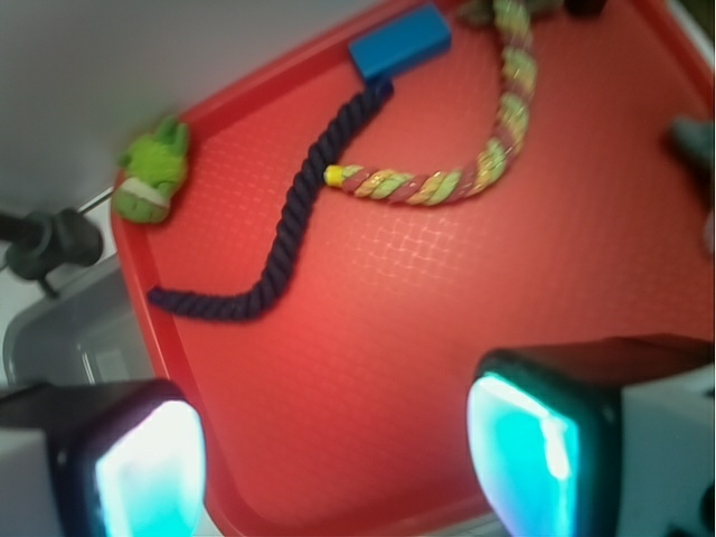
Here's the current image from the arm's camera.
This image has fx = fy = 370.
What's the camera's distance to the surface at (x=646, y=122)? Around 19.6 cm.
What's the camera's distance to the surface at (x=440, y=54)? Around 22.5 cm.
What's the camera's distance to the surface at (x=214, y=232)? Around 24.7 cm.
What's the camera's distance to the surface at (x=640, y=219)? Around 19.1 cm.
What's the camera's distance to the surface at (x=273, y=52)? Around 23.4 cm.
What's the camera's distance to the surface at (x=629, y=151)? Around 19.6 cm.
